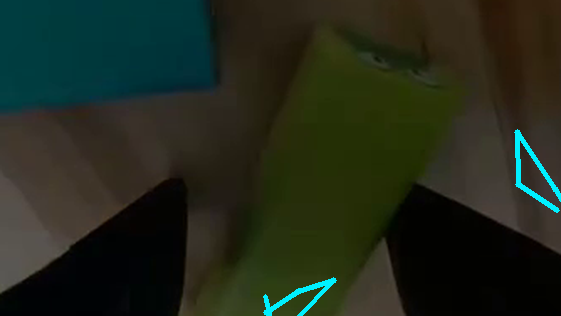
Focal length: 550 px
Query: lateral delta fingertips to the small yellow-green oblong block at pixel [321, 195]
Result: 3 millimeters right
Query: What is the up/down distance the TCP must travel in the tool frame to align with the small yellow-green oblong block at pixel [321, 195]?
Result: 12 millimeters up
